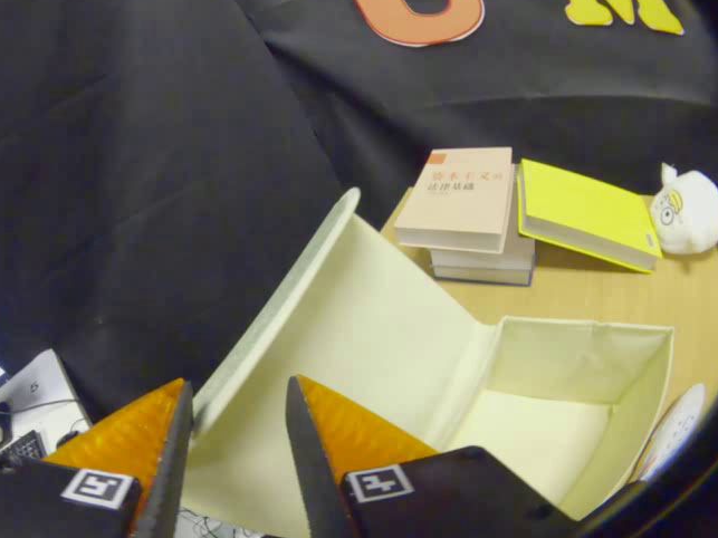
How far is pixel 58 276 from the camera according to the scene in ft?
1.789

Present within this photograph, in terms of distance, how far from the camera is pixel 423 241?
51.7 cm

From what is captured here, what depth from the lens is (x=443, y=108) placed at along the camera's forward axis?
0.720 meters

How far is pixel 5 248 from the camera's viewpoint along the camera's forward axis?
44.5 cm

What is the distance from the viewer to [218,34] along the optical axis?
24.15 inches

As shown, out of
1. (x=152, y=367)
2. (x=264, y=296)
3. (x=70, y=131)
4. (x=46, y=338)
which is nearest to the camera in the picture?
(x=70, y=131)

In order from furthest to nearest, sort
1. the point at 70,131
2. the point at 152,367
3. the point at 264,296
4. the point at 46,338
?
the point at 264,296, the point at 152,367, the point at 46,338, the point at 70,131

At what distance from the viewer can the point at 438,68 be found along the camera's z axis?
0.648 m

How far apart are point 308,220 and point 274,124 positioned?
0.298 metres

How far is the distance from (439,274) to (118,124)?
691mm

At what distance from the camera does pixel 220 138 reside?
0.706m

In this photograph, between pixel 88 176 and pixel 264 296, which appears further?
pixel 264 296

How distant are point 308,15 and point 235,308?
85.6 centimetres

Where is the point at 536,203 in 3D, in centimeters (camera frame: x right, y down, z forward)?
(27.2, -9.6, 47.6)

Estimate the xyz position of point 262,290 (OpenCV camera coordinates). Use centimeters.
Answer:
(-24.3, 6.6, 89.8)

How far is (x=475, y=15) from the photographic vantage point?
509 millimetres

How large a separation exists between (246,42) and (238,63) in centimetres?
7.2

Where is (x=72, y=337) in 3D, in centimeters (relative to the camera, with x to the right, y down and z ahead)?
(-60.9, 20.0, 59.6)

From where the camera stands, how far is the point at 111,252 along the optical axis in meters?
0.615

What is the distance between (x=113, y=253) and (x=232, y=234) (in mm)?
283

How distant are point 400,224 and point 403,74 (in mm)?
447

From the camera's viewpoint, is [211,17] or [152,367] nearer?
[211,17]

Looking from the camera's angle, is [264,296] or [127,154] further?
[264,296]
